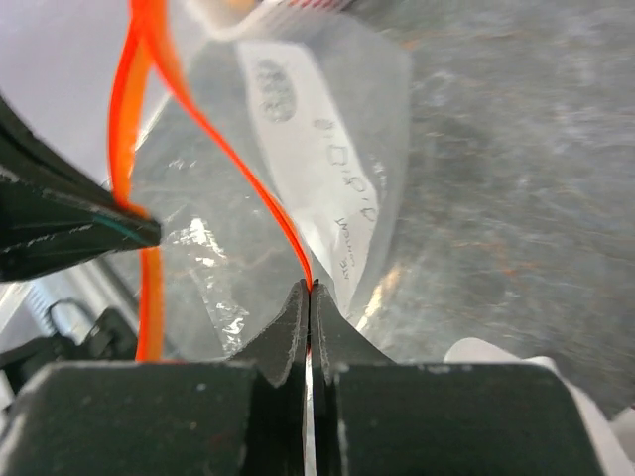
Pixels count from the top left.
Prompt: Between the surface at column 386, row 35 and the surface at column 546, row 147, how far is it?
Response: Straight line: 210 millimetres.

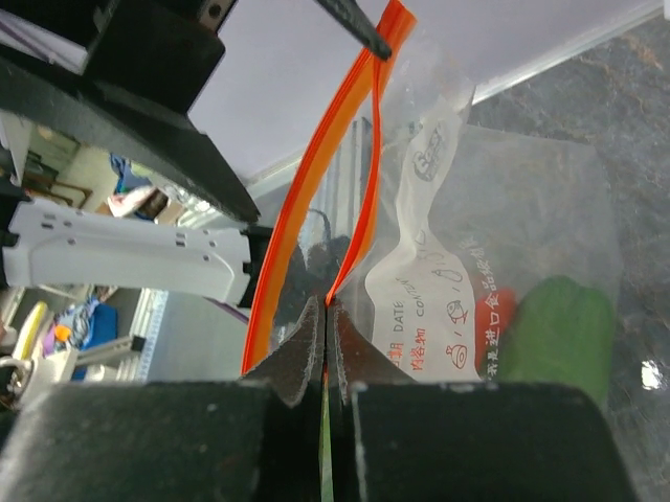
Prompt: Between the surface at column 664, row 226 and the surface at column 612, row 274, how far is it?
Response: Straight line: 53 millimetres.

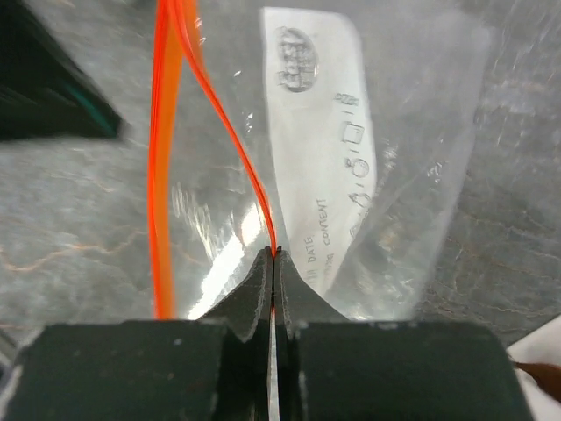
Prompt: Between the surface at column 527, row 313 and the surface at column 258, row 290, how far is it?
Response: Straight line: 286 millimetres.

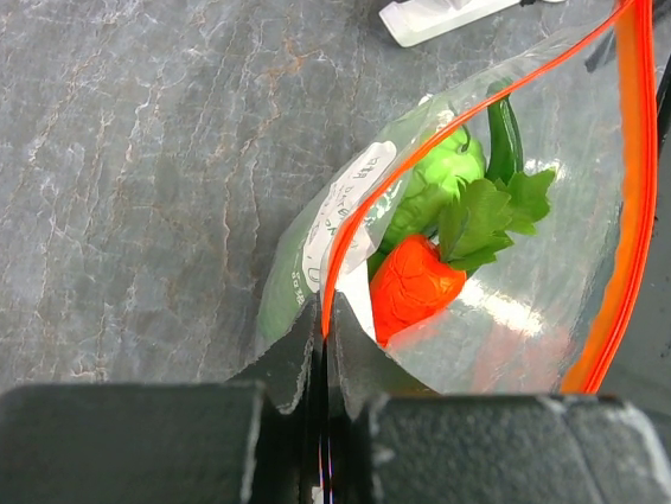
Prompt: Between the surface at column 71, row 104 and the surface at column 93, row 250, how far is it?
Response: Straight line: 111 millimetres.

